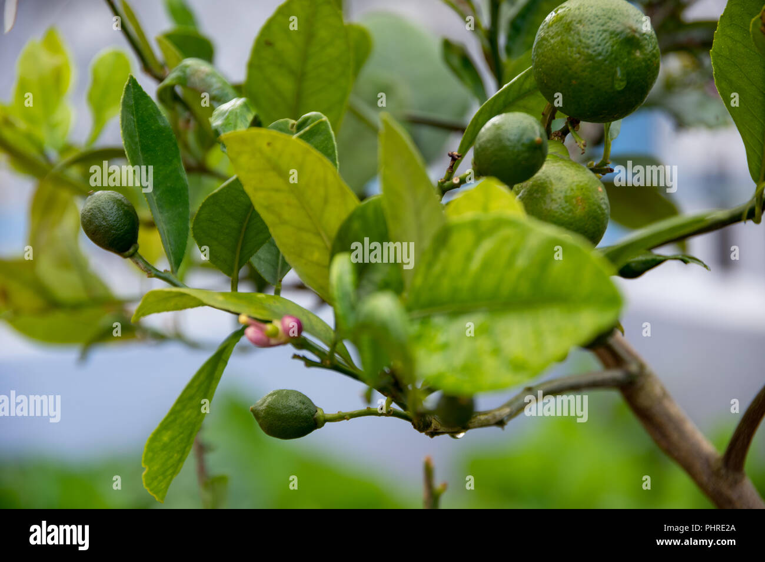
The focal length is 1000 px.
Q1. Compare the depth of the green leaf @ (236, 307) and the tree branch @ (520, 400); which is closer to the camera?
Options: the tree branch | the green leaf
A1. the green leaf

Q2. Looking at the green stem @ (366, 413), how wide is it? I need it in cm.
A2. 0.3 centimeters

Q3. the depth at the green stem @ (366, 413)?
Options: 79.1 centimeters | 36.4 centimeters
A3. 36.4 centimeters

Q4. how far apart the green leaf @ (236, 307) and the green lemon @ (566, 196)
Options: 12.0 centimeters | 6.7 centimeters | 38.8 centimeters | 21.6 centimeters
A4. 12.0 centimeters

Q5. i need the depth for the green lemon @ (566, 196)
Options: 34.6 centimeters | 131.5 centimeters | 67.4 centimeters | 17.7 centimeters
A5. 34.6 centimeters

